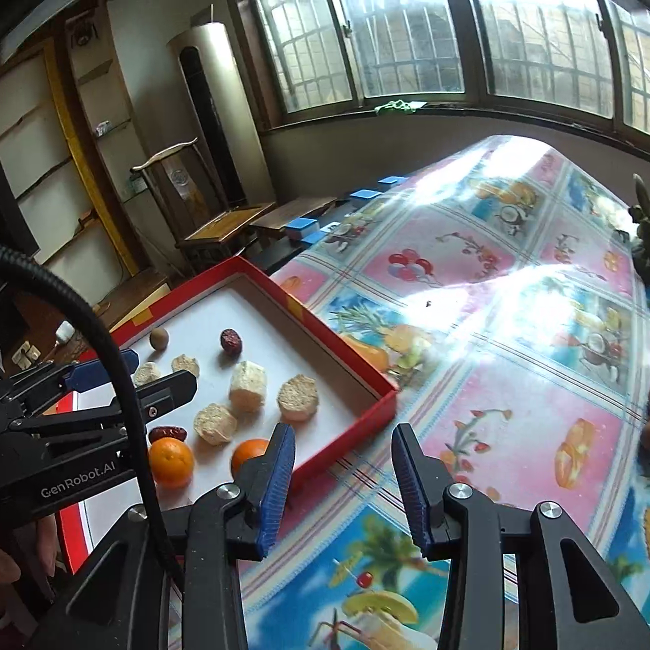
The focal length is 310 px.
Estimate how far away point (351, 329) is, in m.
0.27
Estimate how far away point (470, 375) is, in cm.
21.1
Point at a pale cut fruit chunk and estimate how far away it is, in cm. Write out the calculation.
Pixel: (248, 382)
Opposite edges: (244, 411), (252, 362)
Apparent size = sqrt((252 - 244)^2 + (411 - 362)^2) = 50 px
Physical size: about 3.5 cm
Distance = focal length * physical size / apparent size = 310 * 3.5 / 50 = 21.7 cm
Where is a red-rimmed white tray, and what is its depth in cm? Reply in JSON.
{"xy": [284, 337], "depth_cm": 26.6}
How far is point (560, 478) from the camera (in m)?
0.14
